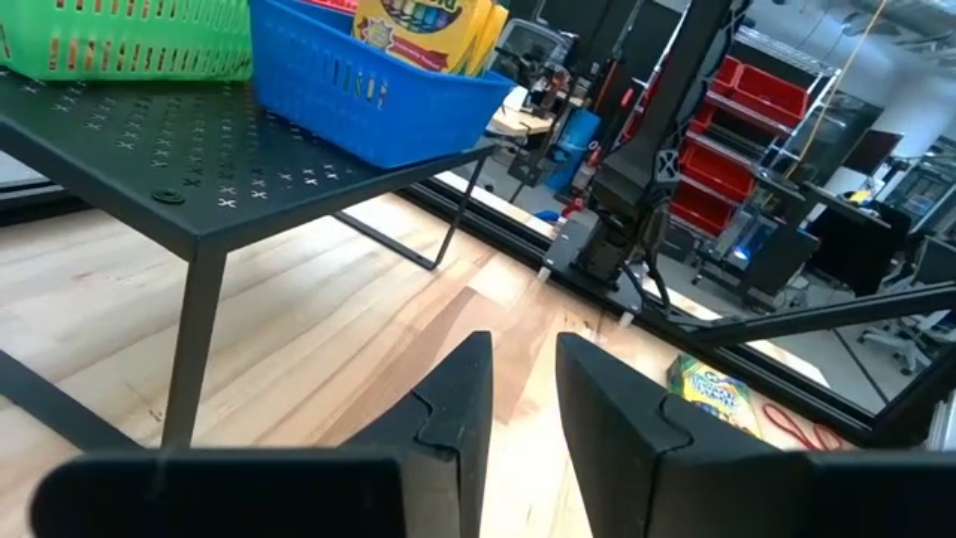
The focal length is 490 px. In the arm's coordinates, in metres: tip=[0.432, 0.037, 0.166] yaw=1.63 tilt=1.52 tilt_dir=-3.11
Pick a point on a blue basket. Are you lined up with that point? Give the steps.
Blue basket: at (404, 114)
Where the gripper would land, going straight down: below the picture
Gap right in the picture ≈ -0.060 m
Gap up in the picture ≈ 0.158 m
Picture right, in the arm's axes = (cos(yaw), sin(yaw)) = (cos(1.63), sin(1.63)) = (-0.059, 0.998)
Picture up, in the arm's axes = (-sin(yaw), cos(yaw)) = (-0.998, -0.059)
Move = gap right · picture right + gap up · picture up = -0.060 · (-0.059, 0.998) + 0.158 · (-0.998, -0.059) = (-0.154, -0.069) m
Target = tip + move = (0.432, 0.037) + (-0.154, -0.069) = (0.278, -0.032) m
Distance to move = √((-0.154)² + (-0.069)²) = 0.169 m
Lined up (within 0.02 m)? 0.169 ≥ 0.02, so no
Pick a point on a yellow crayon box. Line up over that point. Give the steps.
Yellow crayon box: at (702, 386)
Where the gripper would land, going straight down: below the picture
Gap right in the picture ≈ 0.261 m
Gap up in the picture ≈ 0.279 m
Picture right, in the arm's axes = (cos(yaw), sin(yaw)) = (cos(1.63), sin(1.63)) = (-0.059, 0.998)
Picture up, in the arm's axes = (-sin(yaw), cos(yaw)) = (-0.998, -0.059)
Move = gap right · picture right + gap up · picture up = 0.261 · (-0.059, 0.998) + 0.279 · (-0.998, -0.059) = (-0.294, 0.244) m
Target = tip + move = (0.432, 0.037) + (-0.294, 0.244) = (0.138, 0.281) m
Distance to move = √((-0.294)² + 0.244²) = 0.382 m
Lined up before moving (within 0.02 m)? 0.382 ≥ 0.02, so no
